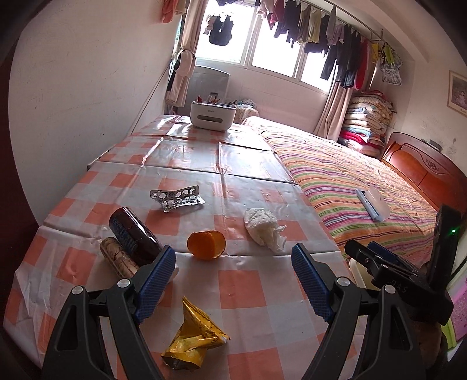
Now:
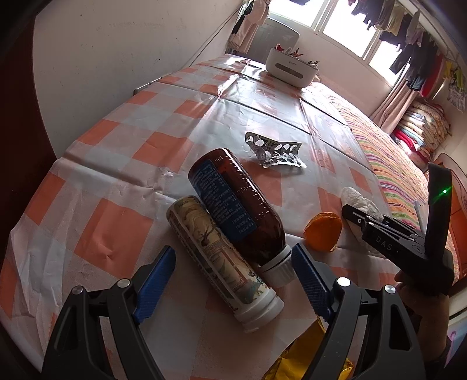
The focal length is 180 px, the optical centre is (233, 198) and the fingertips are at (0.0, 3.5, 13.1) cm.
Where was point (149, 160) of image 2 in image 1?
[93, 222]
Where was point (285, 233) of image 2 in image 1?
[177, 252]
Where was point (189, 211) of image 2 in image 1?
[108, 244]
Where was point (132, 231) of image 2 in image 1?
[85, 261]
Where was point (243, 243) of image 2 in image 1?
[134, 256]
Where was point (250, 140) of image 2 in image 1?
[154, 195]
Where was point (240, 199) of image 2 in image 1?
[129, 233]
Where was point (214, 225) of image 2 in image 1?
[121, 250]
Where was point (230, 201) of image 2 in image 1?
[124, 235]
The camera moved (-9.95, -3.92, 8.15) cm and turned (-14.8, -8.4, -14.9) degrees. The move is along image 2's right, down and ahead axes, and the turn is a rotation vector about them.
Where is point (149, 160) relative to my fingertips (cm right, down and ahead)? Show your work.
Same point in image 1: (93, 222)
Lens distortion: too large to triangulate
Estimated depth ≈ 16.9 cm
Right of the camera ≈ -8.7 cm
Down from the camera ≈ -3.9 cm
From the fingertips = (right, down, depth) - fingertips = (-8.7, -3.9, 16.9) - (0.0, 3.5, 13.1) = (-8.7, -7.4, 3.8) cm
Between the fingers? no
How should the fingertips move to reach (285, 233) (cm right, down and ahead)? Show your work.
Same point in image 1: (177, 252)
Lens distortion: too large to triangulate
Estimated depth ≈ 16.8 cm
Right of the camera ≈ 5.1 cm
Down from the camera ≈ 3.4 cm
From the fingertips = (right, down, depth) - fingertips = (5.1, 3.4, 16.8) - (0.0, 3.5, 13.1) = (5.1, -0.1, 3.7) cm
Between the fingers? no
